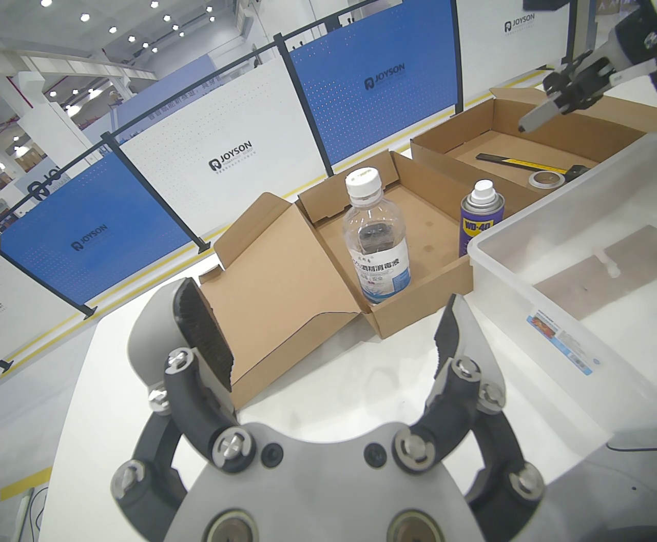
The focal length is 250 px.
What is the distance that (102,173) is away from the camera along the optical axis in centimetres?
189.7

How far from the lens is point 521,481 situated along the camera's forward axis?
0.058 metres

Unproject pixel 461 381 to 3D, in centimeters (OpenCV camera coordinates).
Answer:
(4.4, 3.1, 7.6)

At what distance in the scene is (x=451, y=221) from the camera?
39.3cm

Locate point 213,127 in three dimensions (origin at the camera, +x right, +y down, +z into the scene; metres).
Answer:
(-0.901, -1.264, 1.955)

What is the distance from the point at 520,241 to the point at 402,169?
0.282 meters

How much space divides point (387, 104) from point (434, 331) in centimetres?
261.2

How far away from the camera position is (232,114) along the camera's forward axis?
1.939 m

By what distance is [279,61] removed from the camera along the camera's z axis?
1813 millimetres

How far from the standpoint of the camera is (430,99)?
2288 millimetres

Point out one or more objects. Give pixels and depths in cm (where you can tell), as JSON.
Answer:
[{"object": "spray can", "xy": [480, 218], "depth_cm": 26.4}, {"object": "clear bottle", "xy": [377, 247]}]

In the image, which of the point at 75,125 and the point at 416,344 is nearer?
the point at 416,344

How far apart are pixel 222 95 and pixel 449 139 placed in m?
2.055

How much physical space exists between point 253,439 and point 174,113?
2.492m

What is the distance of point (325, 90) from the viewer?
2.011 metres

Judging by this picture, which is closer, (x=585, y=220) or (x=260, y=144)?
(x=585, y=220)

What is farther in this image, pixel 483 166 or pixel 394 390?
pixel 483 166

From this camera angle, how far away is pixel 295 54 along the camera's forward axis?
1814 mm
